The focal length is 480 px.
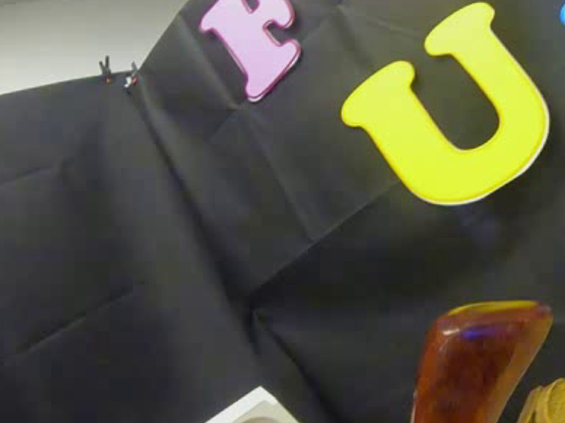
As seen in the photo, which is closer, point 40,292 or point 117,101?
point 40,292

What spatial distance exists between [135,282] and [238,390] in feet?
1.29

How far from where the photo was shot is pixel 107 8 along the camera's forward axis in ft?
8.07

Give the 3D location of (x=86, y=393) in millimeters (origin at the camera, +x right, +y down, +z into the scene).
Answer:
(-478, 426, 927)

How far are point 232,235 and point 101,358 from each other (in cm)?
49.2

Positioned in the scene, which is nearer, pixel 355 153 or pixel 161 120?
pixel 355 153

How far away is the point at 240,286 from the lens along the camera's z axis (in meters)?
1.25

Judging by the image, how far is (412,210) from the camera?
2.803ft

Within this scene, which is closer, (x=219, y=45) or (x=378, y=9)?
(x=378, y=9)

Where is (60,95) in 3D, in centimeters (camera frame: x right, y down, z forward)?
(-78.4, -44.2, 141.5)

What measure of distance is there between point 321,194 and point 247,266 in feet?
1.13

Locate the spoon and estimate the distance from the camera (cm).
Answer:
(459, 410), 8.3 cm

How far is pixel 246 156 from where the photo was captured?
3.787ft

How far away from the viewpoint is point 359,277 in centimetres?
97.6

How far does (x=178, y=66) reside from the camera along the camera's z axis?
4.291ft

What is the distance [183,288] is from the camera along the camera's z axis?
3.914 feet

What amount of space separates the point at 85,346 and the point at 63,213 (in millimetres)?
395

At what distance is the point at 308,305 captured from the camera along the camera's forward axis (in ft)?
3.59
